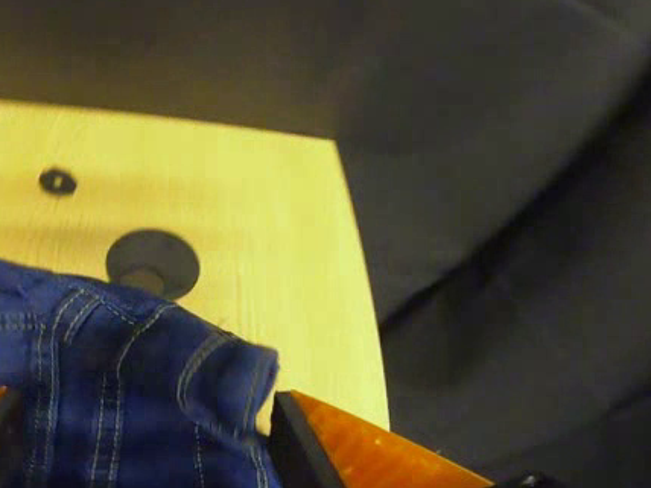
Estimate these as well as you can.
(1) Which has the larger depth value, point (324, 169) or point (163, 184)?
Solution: Point (324, 169).
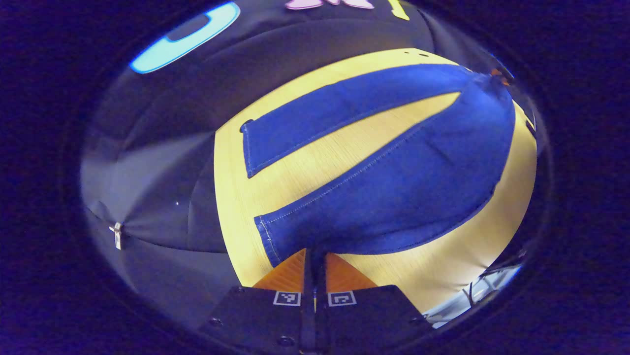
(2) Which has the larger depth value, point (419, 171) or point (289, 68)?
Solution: Point (289, 68).
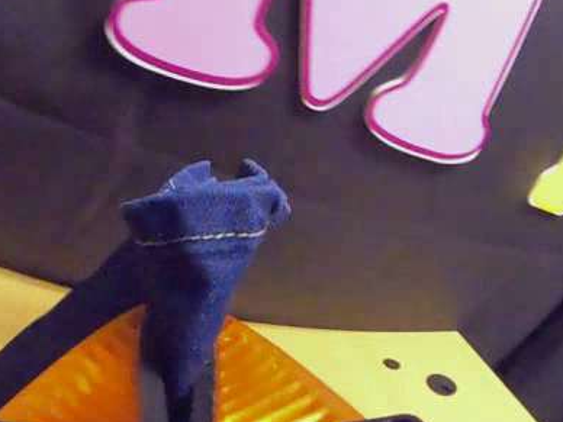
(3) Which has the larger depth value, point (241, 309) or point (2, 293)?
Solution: Point (241, 309).
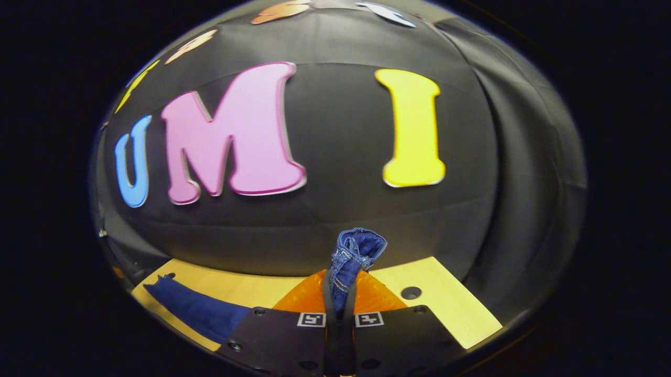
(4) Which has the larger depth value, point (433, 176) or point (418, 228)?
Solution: Point (418, 228).
